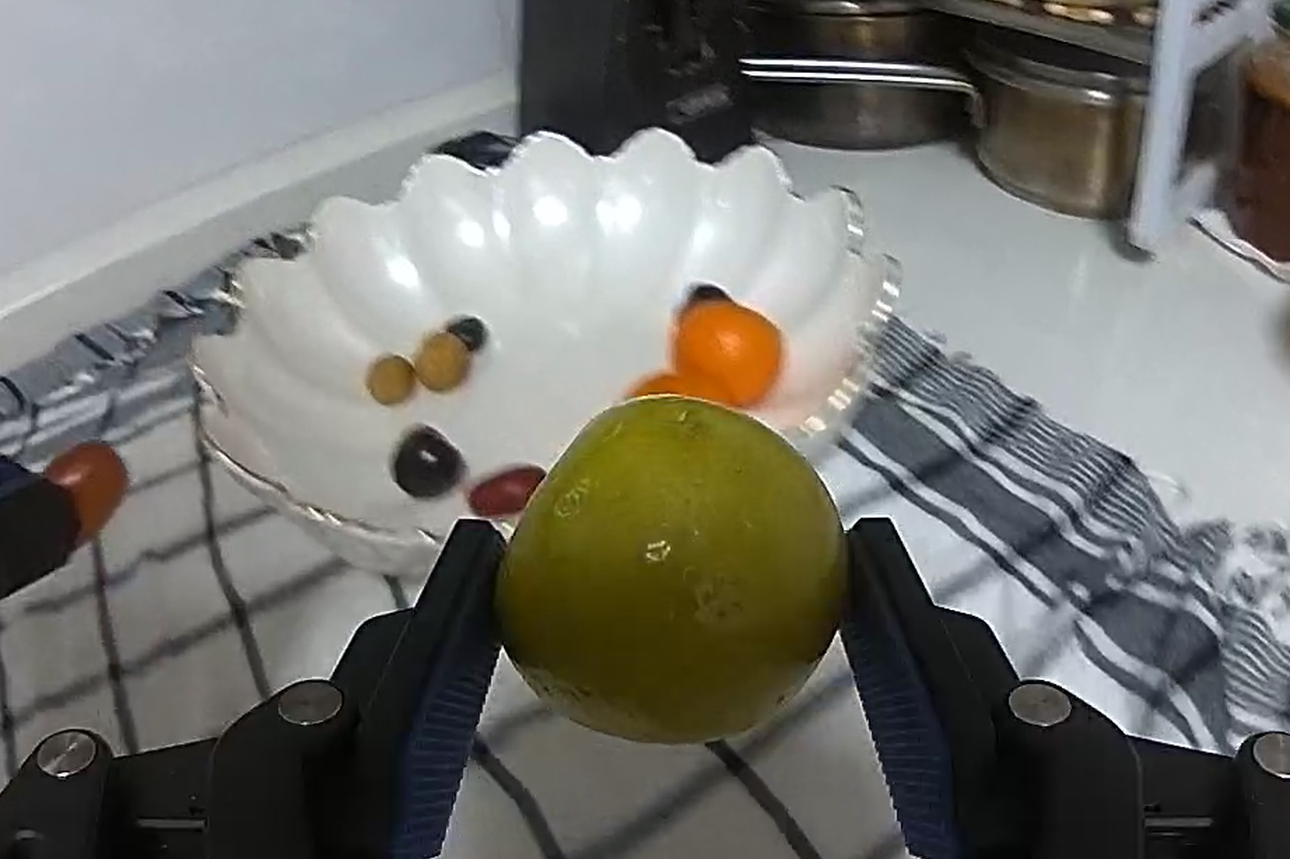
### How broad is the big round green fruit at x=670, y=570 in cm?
4.2 centimetres

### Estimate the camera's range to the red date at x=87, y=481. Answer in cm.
13.9 centimetres

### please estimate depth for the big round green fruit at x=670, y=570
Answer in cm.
9.6 centimetres

